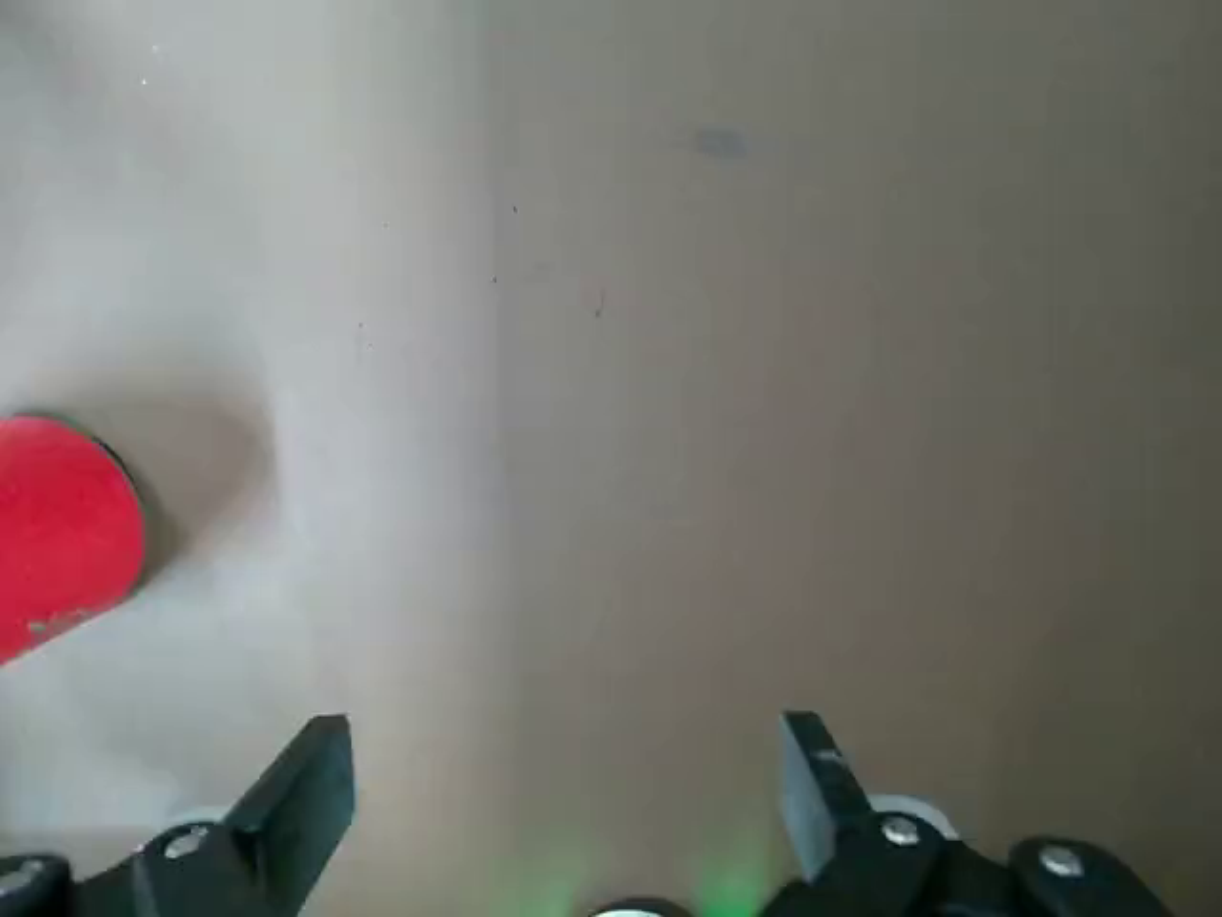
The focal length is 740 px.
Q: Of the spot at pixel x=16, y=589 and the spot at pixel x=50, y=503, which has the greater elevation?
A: spot at pixel x=16, y=589
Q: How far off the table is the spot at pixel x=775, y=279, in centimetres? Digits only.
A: 0.0
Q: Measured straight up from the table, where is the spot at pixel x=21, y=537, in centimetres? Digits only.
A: 12.7
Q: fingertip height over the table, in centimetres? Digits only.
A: 45.8
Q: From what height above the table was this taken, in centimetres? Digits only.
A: 59.8
